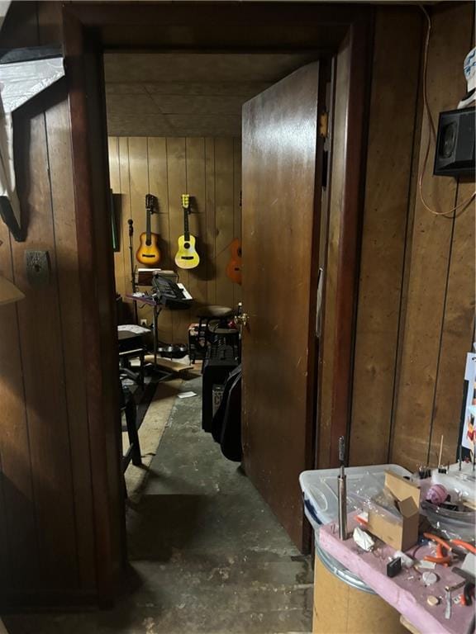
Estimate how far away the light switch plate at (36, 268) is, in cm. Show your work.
Edges: (38, 250), (38, 285)
Actual size ≈ 11.9 cm
Size in pixels = 285 - 250 = 35 px
Focal length ≈ 420 px
Depth = focal length × actual size / size in pixels = 420 × 11.9 / 35 = 142.8 cm
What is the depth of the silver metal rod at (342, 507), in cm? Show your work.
Edges: (341, 465), (342, 540)
Actual size ≈ 18.5 cm
Size in pixels = √((342 - 341)² + (540 - 465)²) = 75 px
Depth = focal length × actual size / size in pixels = 420 × 18.5 / 75 = 103.6 cm
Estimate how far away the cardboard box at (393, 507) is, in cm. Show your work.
Edges: (395, 474), (395, 550)
Actual size ≈ 18.3 cm
Size in pixels = 550 - 474 = 76 px
Depth = focal length × actual size / size in pixels = 420 × 18.3 / 76 = 101.1 cm
